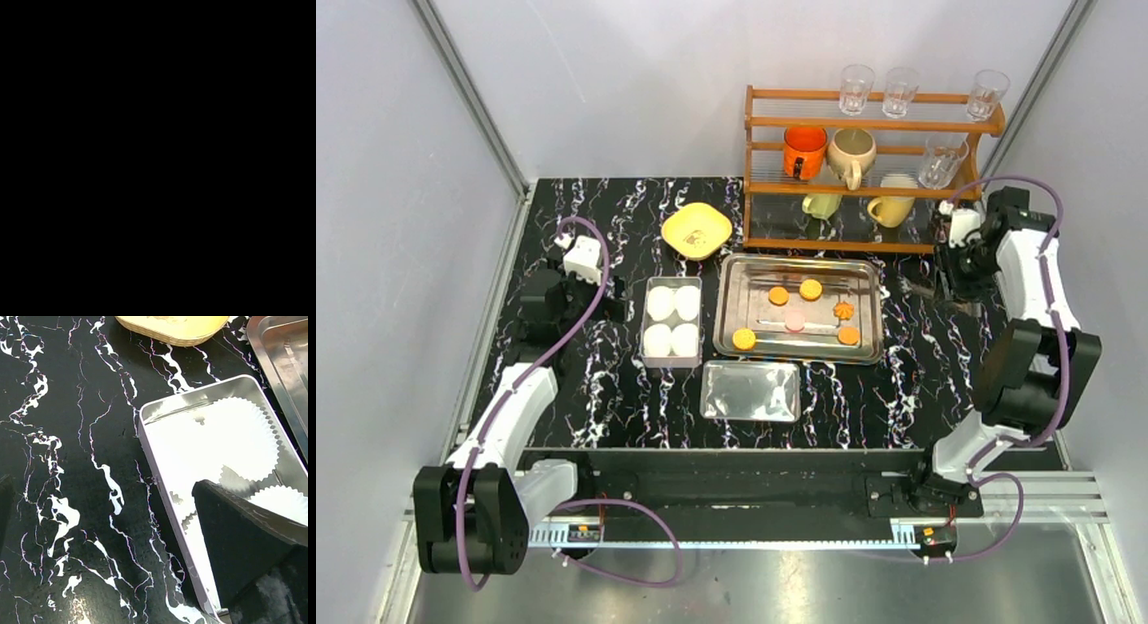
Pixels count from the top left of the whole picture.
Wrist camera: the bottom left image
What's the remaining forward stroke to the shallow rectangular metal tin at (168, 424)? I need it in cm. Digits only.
12.7

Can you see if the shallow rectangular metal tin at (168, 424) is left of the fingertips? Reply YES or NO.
NO

